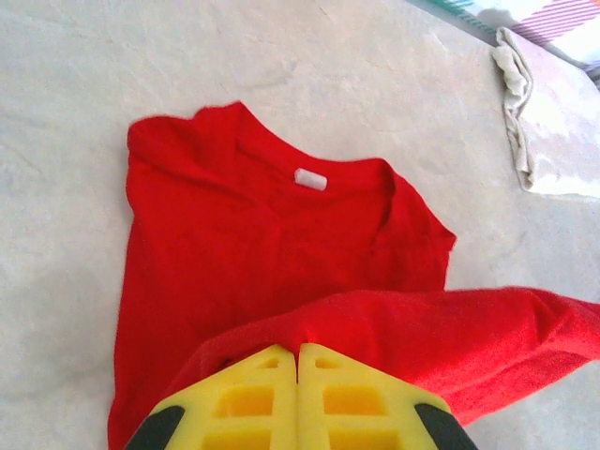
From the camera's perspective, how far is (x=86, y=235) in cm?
20.9

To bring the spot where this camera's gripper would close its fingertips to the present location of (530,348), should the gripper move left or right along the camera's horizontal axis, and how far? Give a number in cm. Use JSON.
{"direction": "right", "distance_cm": 8.6}

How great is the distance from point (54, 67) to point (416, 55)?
13.13 inches

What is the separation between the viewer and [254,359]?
8.0cm

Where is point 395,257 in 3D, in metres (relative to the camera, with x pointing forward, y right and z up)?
(0.320, 0.087, -0.027)

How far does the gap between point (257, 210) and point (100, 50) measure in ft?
0.460

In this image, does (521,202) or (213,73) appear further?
(521,202)

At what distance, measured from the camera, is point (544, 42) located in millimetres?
535

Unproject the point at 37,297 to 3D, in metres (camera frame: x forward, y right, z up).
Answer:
(0.193, -0.136, -0.038)

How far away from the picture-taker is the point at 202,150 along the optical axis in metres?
0.242

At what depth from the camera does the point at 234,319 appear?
0.240 metres

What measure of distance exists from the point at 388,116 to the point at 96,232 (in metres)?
0.271

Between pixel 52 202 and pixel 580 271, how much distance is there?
0.624 meters

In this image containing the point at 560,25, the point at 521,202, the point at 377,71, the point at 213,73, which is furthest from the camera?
the point at 560,25

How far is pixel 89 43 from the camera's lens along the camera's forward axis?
223 millimetres

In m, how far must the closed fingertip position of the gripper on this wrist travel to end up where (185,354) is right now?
0.144

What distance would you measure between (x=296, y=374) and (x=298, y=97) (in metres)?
0.262

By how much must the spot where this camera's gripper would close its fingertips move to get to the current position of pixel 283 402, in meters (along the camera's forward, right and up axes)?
(-0.029, -0.003, 0.004)

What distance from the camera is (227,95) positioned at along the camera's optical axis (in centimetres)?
26.7

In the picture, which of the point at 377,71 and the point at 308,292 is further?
the point at 377,71

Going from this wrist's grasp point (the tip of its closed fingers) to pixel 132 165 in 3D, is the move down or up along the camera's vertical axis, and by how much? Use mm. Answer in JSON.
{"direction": "up", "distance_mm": 72}

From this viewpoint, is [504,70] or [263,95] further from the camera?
[504,70]

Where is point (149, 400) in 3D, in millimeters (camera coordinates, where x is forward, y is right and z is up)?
(202, -80, -97)

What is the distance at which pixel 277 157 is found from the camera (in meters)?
0.277

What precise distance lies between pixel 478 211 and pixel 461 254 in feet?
0.199

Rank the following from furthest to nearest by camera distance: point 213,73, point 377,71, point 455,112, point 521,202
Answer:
point 521,202, point 455,112, point 377,71, point 213,73

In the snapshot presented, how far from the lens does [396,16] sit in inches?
14.94
